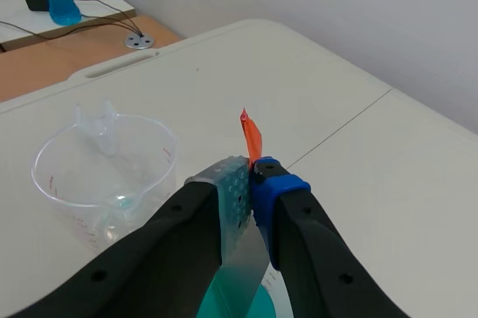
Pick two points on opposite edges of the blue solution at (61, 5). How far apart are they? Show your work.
Actual span ~ 6.2 cm
Edge pixels: (49, 9), (74, 1)
Apparent span = sqrt((74 - 49)**2 + (9 - 1)**2) = 26 px
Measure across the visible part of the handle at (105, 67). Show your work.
Actual span ~ 12.6 cm
Edge pixels: (69, 80), (158, 50)
Apparent span = sqrt((158 - 69)**2 + (80 - 50)**2) = 94 px
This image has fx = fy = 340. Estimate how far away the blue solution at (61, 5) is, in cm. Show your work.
Distance from the camera = focal length * actual span / apparent span = 340 * 6.2 / 26 = 81.1 cm
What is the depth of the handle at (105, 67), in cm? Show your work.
Distance from the camera = focal length * actual span / apparent span = 340 * 12.6 / 94 = 45.6 cm
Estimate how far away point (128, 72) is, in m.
0.437
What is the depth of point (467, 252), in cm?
33.9
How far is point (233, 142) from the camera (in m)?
0.388
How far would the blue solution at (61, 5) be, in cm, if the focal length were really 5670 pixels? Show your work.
Distance from the camera = focal length * actual span / apparent span = 5670 * 6.2 / 26 = 1352.1 cm
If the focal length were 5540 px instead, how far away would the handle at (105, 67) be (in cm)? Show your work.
Distance from the camera = focal length * actual span / apparent span = 5540 * 12.6 / 94 = 742.6 cm
